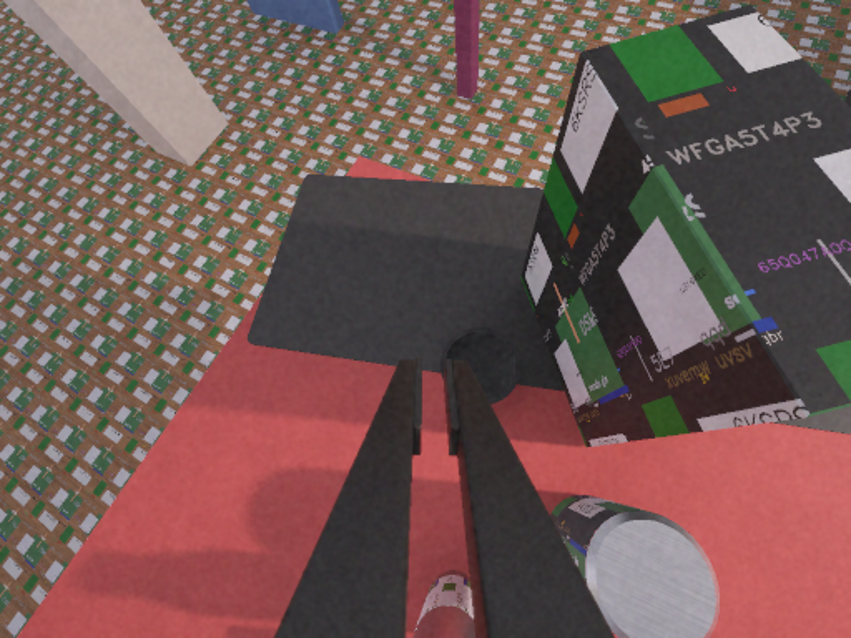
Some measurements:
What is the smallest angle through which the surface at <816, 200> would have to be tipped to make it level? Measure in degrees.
0
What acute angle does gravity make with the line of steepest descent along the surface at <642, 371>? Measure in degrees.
0
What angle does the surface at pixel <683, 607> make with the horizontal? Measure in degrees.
0
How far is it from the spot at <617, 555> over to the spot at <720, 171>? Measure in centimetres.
19
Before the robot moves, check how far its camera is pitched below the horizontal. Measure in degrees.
68
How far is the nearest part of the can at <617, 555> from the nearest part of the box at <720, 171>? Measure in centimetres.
4
